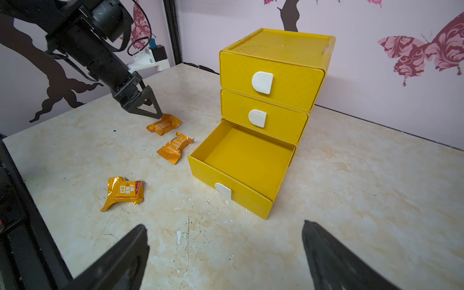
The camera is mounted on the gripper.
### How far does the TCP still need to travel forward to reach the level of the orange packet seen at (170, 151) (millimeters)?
303

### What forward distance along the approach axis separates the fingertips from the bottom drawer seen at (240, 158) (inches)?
11.5

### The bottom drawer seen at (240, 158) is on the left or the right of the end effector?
right

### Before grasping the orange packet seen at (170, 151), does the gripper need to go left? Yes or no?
Yes.

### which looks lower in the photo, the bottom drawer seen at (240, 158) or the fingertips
The fingertips.

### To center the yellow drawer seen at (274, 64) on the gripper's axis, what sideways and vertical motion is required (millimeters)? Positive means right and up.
(80, 71)

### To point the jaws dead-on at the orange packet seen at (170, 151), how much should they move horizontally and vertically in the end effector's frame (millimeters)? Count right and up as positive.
(-150, -127)

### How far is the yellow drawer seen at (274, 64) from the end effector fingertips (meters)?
0.262

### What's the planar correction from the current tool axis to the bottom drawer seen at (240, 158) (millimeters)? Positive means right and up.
(34, -138)

